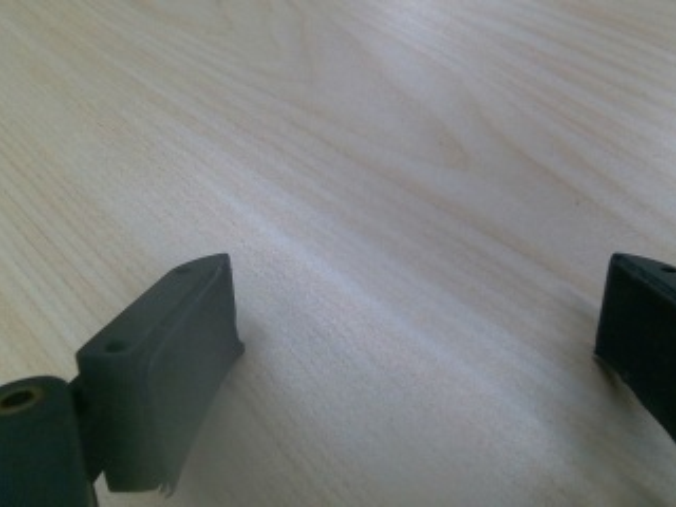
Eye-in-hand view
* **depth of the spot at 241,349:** 13.3cm
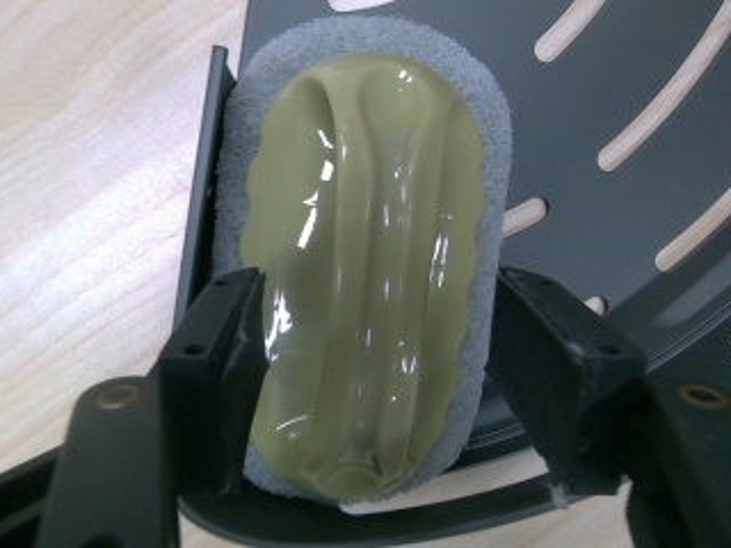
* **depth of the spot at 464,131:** 12.3cm
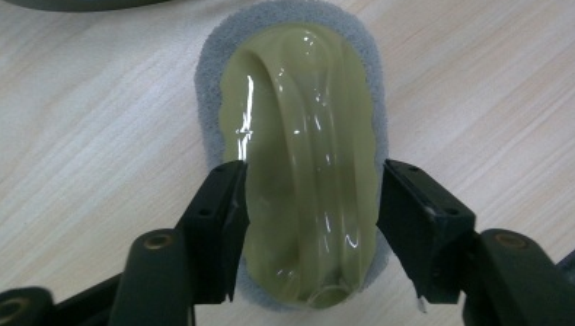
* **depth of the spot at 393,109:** 16.0cm
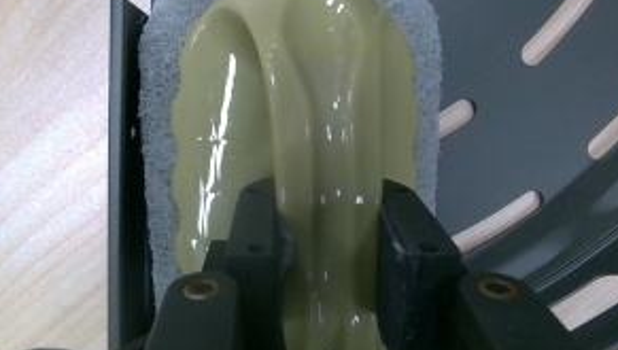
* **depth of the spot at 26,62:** 13.5cm
